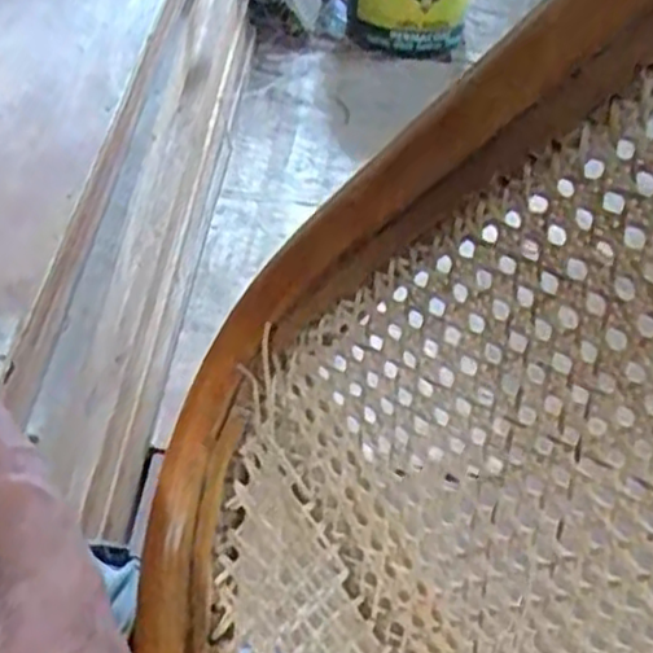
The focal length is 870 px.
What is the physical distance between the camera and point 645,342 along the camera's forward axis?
280mm

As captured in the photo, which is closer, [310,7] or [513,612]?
[513,612]

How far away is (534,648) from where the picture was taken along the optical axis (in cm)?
36.0

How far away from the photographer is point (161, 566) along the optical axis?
449mm

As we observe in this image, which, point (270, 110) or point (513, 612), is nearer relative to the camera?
point (513, 612)

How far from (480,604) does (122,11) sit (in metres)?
0.901

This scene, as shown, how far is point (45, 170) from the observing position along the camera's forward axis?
83.4 cm

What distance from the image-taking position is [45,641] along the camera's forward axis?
1.107 feet

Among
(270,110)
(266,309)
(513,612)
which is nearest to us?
(513,612)

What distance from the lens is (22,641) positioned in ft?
1.100

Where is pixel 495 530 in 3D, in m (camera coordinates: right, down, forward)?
(0.068, 0.082, 0.351)

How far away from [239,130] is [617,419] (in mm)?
1296

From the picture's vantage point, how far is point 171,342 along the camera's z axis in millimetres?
1066

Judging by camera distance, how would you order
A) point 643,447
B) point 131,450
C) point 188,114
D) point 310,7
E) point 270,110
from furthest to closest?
1. point 310,7
2. point 270,110
3. point 188,114
4. point 131,450
5. point 643,447

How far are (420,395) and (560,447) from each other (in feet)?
0.212

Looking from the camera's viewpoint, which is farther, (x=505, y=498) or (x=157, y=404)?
(x=157, y=404)

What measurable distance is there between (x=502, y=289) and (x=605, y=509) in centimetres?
8.8

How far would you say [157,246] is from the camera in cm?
98.9

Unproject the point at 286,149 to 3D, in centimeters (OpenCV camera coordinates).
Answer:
(-6.7, -30.1, 146.4)

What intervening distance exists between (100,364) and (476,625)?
0.520 metres

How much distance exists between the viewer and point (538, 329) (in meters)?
0.309

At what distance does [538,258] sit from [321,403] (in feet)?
0.454

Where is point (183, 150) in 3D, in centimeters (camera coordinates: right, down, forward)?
(-18.5, -22.7, 111.9)
